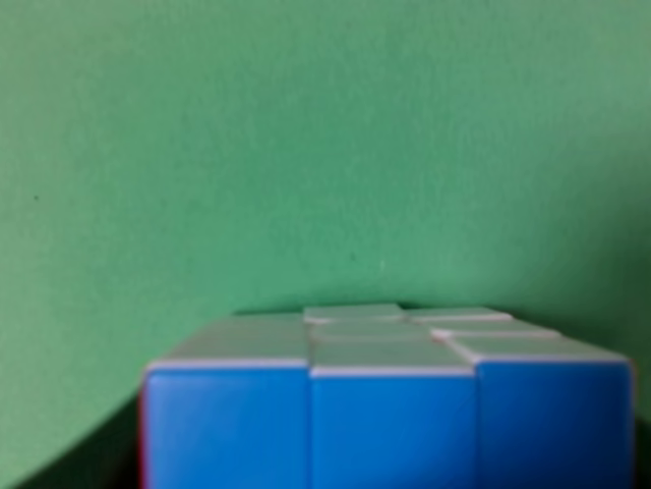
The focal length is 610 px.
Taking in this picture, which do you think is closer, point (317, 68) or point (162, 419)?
point (162, 419)

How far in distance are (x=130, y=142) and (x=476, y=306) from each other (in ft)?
0.25

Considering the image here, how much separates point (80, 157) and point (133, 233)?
0.71 inches

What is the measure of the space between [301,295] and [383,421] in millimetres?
56

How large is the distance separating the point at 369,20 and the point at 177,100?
4.1 cm

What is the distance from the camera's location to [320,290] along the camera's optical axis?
0.411ft

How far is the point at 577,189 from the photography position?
0.12 metres

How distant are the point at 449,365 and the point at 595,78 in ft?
0.25

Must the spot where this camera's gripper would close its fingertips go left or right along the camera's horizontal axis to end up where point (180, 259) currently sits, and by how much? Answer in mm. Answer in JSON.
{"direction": "left", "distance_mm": 34}

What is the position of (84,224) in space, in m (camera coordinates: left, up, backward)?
(0.049, 0.005, -0.123)

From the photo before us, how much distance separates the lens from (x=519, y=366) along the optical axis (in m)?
0.07

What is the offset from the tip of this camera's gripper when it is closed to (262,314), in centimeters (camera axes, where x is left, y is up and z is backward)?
(1.7, 1.7, -0.1)

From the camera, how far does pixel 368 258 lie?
125 millimetres

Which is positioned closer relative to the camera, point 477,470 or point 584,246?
point 477,470

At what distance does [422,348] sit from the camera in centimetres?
8.5

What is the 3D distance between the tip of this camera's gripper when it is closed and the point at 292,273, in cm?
2.7

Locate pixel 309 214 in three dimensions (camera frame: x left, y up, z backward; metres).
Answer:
(0.004, 0.007, -0.124)

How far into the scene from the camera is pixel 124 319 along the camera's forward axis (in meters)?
0.12

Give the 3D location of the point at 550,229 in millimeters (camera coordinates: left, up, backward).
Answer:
(-44, 4, -125)

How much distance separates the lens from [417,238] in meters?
0.12

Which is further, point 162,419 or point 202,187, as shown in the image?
point 202,187

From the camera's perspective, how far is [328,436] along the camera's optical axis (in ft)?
0.23

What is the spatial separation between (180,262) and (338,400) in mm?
63

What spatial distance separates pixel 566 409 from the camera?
7.3 cm
